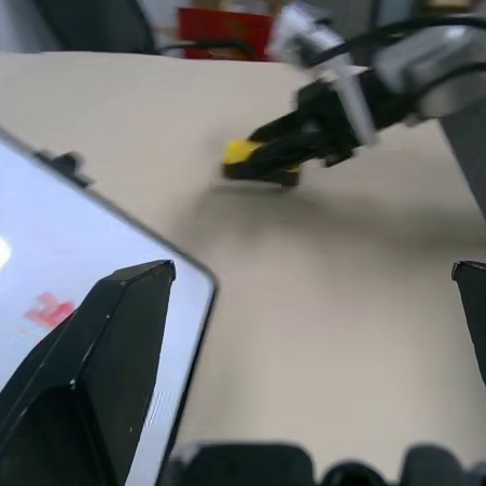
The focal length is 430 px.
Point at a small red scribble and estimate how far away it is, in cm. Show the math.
Position in the image: (52, 313)
Edges: (43, 325), (56, 298)
Apparent span = √((56 - 43)² + (325 - 298)²) = 30 px
Physical span ≈ 1.2 cm
Depth = focal length × physical span / apparent span = 430 × 1.2 / 30 = 17.2 cm
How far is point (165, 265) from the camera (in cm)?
10.3
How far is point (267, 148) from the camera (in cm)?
33.9
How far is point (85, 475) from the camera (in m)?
0.064
